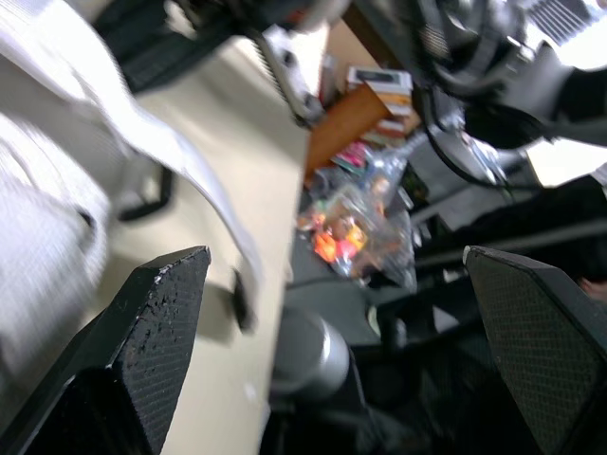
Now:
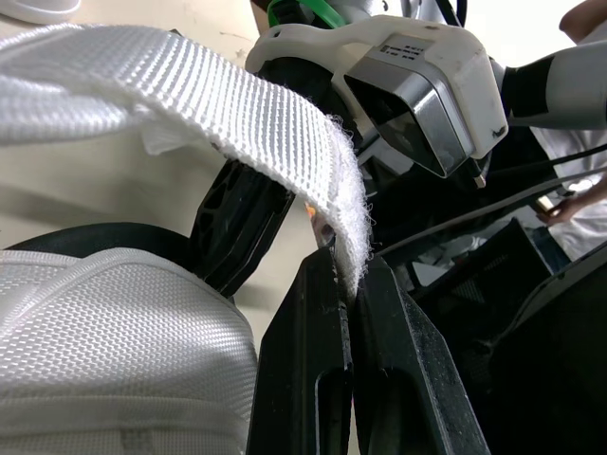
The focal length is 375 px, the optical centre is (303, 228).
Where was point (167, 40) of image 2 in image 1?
out of view
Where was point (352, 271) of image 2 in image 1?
moved
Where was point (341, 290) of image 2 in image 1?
on the gripper
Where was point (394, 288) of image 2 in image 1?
on the gripper
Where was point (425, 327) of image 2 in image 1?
on the gripper
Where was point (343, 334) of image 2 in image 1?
on the gripper
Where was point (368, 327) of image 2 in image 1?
on the gripper
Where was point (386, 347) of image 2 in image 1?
on the gripper
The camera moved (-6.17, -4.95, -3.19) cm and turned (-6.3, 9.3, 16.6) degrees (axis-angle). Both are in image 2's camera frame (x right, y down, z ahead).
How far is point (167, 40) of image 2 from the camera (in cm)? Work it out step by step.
Same point in image 1: out of view, so can't triangulate
Estimated depth ≈ 7.2 cm
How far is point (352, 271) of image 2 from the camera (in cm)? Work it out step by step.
Same point in image 1: it moved, so can't triangulate
Estimated depth ≈ 7.3 cm
